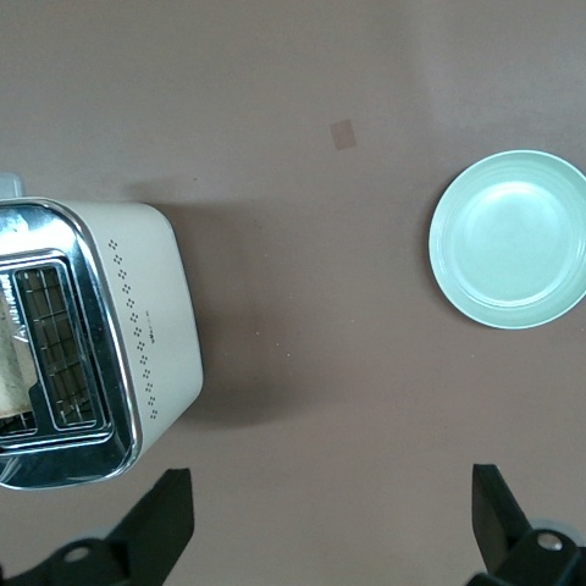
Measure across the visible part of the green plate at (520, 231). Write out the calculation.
True span ≈ 19.9 cm
Edges: (517, 150), (517, 327)
Span in pixels = 327 - 150 = 177 px
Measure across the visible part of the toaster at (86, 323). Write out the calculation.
True span ≈ 24.6 cm
Edges: (86, 202), (86, 481)
Span in pixels = 481 - 202 = 279 px
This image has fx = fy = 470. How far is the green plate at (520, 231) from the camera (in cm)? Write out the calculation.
Distance = focal length × true span / span in pixels = 470 × 19.9 / 177 = 52.8 cm
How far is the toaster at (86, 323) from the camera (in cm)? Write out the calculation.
Distance = focal length × true span / span in pixels = 470 × 24.6 / 279 = 41.4 cm
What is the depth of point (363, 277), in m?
0.559
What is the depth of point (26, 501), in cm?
62.0
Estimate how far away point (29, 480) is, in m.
0.418
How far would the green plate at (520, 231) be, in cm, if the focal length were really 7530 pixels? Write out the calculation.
Distance = focal length × true span / span in pixels = 7530 × 19.9 / 177 = 846.6 cm
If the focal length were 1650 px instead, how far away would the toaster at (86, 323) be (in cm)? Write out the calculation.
Distance = focal length × true span / span in pixels = 1650 × 24.6 / 279 = 145.5 cm
